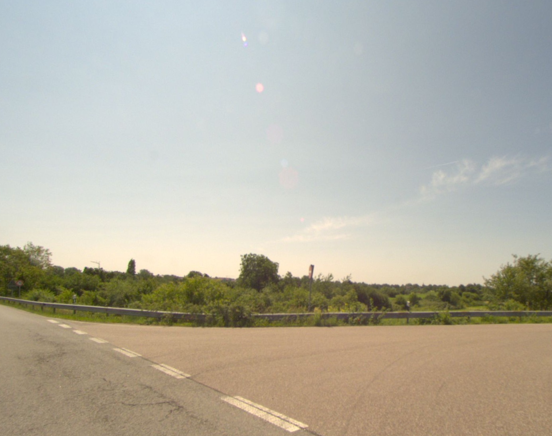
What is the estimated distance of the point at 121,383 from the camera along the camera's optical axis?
647 centimetres

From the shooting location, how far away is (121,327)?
16.2 meters

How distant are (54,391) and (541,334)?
15.2 metres

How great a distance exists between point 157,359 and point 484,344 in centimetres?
924

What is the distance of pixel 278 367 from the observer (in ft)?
24.2

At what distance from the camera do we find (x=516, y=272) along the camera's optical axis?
92.9ft

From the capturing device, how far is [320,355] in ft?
28.5

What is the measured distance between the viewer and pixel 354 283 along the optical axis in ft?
248

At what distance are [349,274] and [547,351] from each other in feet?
207

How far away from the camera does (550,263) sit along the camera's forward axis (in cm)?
2503

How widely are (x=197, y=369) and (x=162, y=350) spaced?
3038mm

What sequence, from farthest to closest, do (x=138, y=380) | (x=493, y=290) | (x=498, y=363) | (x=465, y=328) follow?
(x=493, y=290) > (x=465, y=328) > (x=498, y=363) > (x=138, y=380)

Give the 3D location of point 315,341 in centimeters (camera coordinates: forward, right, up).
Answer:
(1114, 130, -397)

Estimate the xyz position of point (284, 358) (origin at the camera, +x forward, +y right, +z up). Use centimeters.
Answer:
(840, 23, -340)

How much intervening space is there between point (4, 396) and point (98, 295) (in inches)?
1241

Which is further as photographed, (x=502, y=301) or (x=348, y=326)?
(x=502, y=301)

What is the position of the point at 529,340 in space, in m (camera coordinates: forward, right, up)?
(10.58, 8.55, -3.99)

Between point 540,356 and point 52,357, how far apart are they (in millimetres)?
12356

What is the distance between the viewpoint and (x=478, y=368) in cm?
677

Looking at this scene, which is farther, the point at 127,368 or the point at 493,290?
the point at 493,290

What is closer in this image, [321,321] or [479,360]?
[479,360]

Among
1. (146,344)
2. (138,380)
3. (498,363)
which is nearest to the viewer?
(138,380)

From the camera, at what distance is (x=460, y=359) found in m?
7.70
